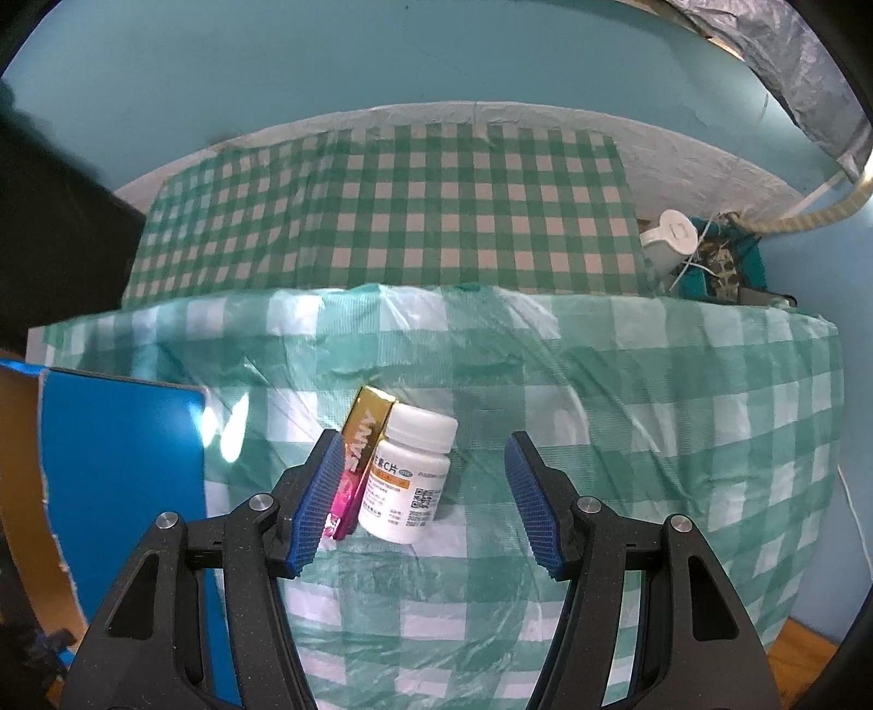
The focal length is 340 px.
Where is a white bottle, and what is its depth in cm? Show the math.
Pixel: (410, 462)
Endpoints: (369, 465), (443, 485)
Span in pixels = √((443 - 369)² + (485 - 465)²) = 77 px
Actual span ≈ 3.1 cm
Depth = focal length · actual span / span in pixels = 340 · 3.1 / 77 = 13.7 cm
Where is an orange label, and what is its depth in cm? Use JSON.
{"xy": [386, 477], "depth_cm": 12.7}
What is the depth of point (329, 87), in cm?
46.8
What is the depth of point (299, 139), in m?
0.578
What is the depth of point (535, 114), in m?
0.504
